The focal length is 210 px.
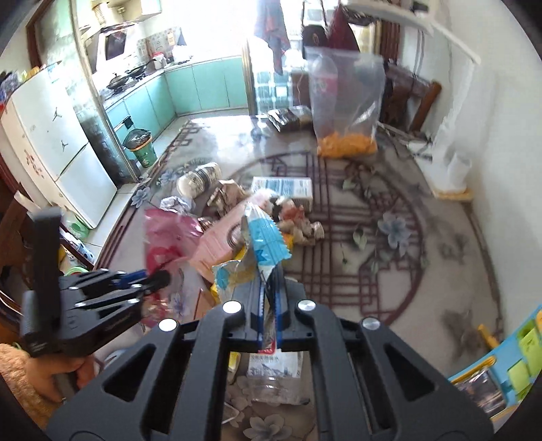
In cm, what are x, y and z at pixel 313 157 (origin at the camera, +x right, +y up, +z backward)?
(10.7, 13.3, -48.7)

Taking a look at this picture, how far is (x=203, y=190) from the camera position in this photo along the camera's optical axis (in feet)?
1.390

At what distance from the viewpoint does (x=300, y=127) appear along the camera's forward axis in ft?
1.826

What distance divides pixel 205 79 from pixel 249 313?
280.6 cm

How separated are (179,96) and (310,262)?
9.528 feet

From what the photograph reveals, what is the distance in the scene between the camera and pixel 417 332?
22.0 cm

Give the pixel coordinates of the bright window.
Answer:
(220, 25)

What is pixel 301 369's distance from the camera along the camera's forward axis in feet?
0.710

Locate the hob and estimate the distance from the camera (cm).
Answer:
[127,85], 159.4 cm

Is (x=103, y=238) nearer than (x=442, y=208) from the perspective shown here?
No

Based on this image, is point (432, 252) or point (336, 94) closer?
point (432, 252)

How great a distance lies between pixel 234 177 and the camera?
46.0 cm

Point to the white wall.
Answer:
(443,100)

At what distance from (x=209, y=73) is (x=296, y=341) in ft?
9.130

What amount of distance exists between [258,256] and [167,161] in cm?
54.0

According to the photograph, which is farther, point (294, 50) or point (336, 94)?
point (294, 50)

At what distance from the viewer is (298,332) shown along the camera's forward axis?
0.227 ft

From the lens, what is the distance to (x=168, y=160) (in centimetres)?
53.4

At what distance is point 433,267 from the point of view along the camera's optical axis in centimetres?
28.2

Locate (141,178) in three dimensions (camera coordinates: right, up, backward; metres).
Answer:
(-1.248, 0.328, -1.728)
